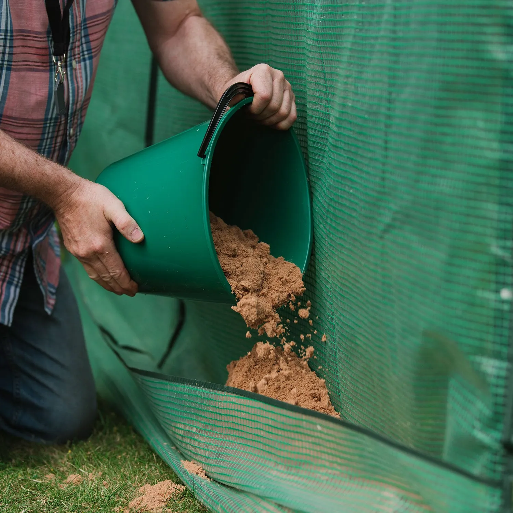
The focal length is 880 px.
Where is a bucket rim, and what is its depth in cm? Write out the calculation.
Pixel: (206, 195)
Opposite edges: (235, 105), (235, 304)
Apparent span = 304 - 105 = 199 px
Real span ≈ 29.0 cm
Depth = focal length × real span / apparent span = 880 × 29.0 / 199 = 128.2 cm
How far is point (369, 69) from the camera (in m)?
1.208
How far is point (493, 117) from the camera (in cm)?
105.8
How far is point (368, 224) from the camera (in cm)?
123.2
